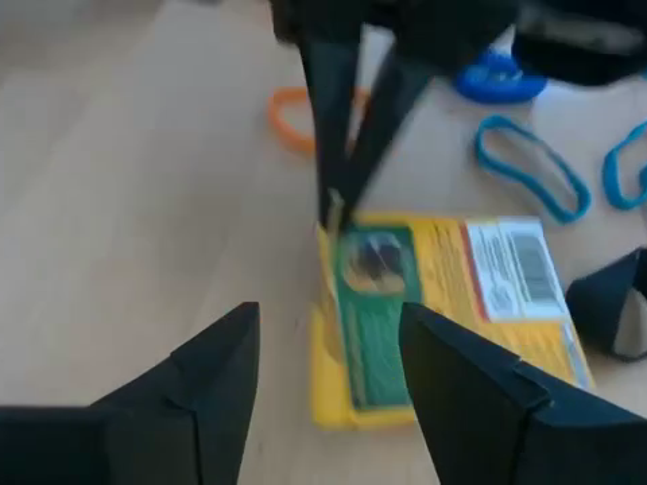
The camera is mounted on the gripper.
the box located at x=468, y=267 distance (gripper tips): 2.9 inches
